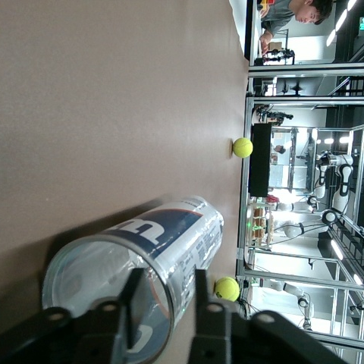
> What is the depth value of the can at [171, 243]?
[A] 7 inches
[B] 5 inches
[A] 7 inches
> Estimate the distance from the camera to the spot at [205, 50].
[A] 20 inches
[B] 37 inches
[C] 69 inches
[A] 20 inches
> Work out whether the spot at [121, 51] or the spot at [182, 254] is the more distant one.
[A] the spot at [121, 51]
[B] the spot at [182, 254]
[A] the spot at [121, 51]
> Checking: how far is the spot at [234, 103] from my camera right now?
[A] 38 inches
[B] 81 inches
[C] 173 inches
[A] 38 inches
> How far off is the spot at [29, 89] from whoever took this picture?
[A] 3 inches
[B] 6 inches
[B] 6 inches
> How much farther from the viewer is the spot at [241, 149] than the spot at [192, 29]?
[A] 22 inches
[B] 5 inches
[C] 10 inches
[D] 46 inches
[A] 22 inches
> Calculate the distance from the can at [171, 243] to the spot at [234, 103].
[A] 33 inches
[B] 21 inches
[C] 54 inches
[A] 33 inches
